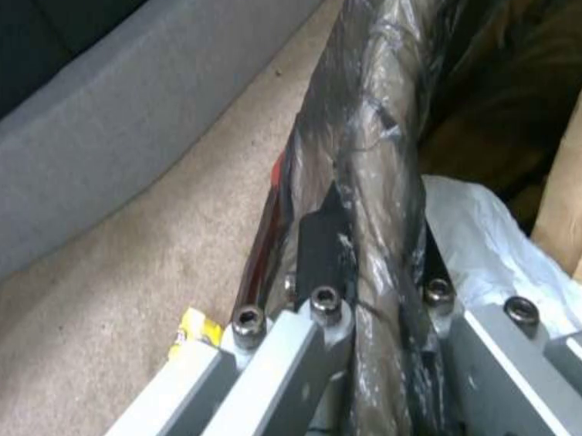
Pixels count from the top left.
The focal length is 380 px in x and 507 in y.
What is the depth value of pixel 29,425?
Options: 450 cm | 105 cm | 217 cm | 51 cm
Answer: 51 cm
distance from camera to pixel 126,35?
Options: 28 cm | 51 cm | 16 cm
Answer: 51 cm
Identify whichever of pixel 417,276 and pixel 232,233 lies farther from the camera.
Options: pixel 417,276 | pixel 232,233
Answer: pixel 232,233
